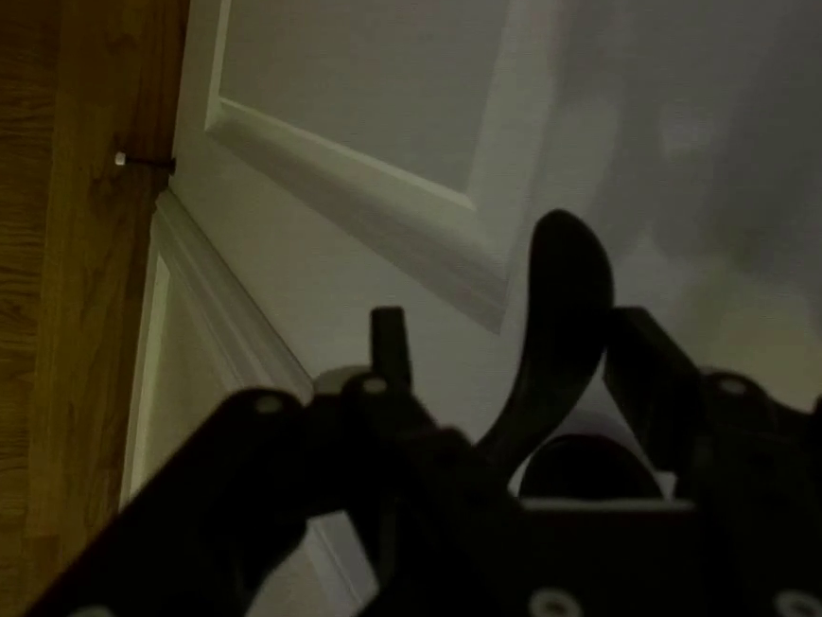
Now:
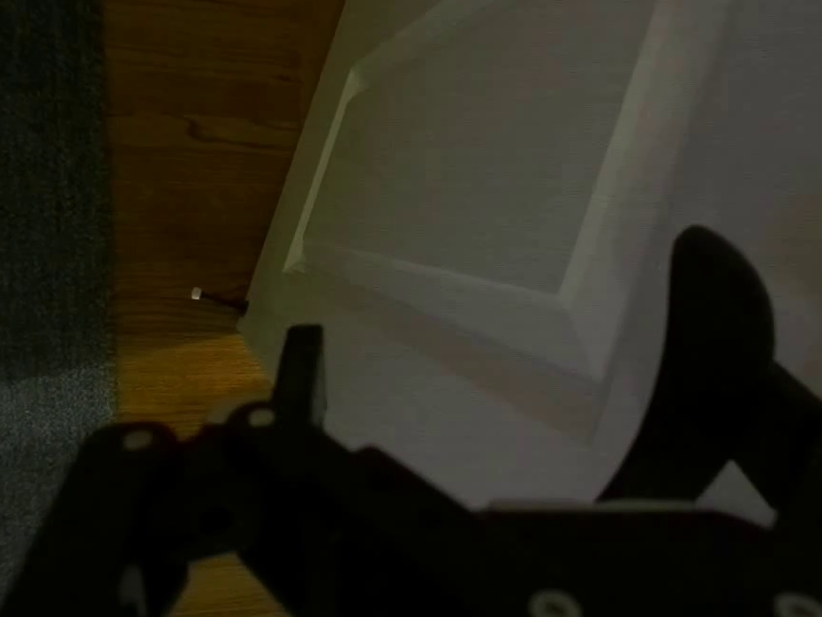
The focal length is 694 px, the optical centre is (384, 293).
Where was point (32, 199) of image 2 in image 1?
out of view
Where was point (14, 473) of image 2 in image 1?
out of view
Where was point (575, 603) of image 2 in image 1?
on the gripper
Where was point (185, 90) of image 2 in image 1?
out of view
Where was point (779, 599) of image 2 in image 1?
on the gripper
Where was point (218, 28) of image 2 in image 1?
out of view
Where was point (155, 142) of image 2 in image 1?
out of view
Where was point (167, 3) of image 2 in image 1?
out of view
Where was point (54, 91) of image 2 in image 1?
out of view
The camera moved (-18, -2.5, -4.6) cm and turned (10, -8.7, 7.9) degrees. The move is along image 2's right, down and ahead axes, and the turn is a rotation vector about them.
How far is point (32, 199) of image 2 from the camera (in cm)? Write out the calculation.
Same point in image 1: out of view, so can't triangulate
Depth by eye ≈ 94.7 cm
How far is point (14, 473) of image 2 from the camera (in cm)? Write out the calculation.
Same point in image 1: out of view, so can't triangulate
Depth by eye ≈ 97.4 cm
